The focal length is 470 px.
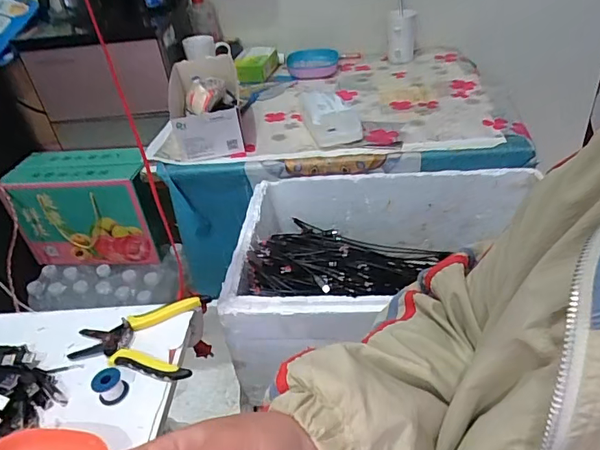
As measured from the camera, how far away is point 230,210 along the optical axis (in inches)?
36.79

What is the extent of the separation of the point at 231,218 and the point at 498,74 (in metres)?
0.716

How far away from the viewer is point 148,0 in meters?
1.068

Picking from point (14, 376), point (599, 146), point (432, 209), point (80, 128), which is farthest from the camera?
point (80, 128)

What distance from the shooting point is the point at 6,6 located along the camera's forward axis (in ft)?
3.798

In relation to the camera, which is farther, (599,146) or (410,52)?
(410,52)

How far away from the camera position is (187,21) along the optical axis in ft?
3.787

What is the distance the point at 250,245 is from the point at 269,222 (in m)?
0.205

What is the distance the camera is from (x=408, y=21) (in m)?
1.215

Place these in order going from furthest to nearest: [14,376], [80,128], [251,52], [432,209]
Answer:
[251,52]
[80,128]
[432,209]
[14,376]

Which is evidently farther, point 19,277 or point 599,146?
point 19,277

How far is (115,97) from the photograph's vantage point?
1.047 metres

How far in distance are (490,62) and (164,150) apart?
0.750 metres

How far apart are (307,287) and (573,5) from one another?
3.392 ft

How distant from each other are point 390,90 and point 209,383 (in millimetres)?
793

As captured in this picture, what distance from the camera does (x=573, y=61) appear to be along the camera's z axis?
1.258m

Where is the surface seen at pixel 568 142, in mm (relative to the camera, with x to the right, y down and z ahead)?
(832, -256, 1420)

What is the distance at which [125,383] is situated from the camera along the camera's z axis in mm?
518

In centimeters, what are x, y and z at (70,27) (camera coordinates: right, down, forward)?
(-54.4, -46.9, 112.4)

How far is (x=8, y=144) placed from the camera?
3.545 ft

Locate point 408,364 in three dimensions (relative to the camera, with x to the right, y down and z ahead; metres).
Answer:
(0.070, 0.090, 0.299)

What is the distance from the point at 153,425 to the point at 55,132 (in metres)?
0.884

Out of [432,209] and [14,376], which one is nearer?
[14,376]
